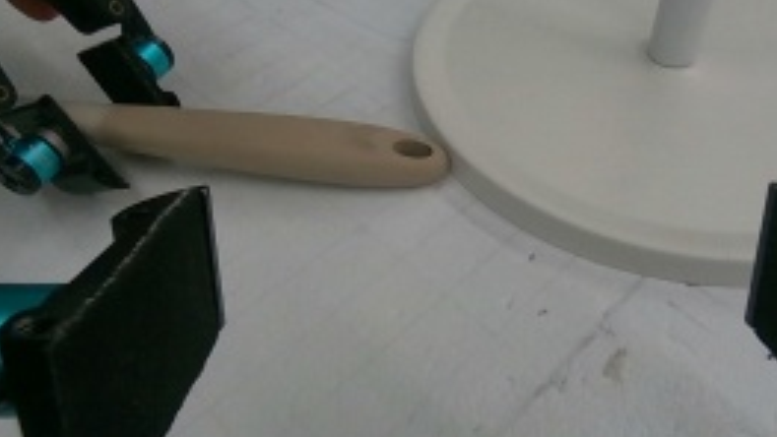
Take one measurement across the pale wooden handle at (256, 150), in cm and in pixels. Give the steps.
Physical size ≈ 2.2 cm
Edge pixels: (254, 174), (261, 112)
Size in pixels = √((261 − 254)² + (174 − 112)²) = 62 px
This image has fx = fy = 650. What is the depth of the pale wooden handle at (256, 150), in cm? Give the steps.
Depth = focal length × physical size ÷ size in pixels = 650 × 2.2 ÷ 62 = 23.1 cm
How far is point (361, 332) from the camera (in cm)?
18.4
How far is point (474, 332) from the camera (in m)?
0.183
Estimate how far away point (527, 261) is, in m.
0.199
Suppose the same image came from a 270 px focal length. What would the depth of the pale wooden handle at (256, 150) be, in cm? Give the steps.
Depth = focal length × physical size ÷ size in pixels = 270 × 2.2 ÷ 62 = 9.6 cm
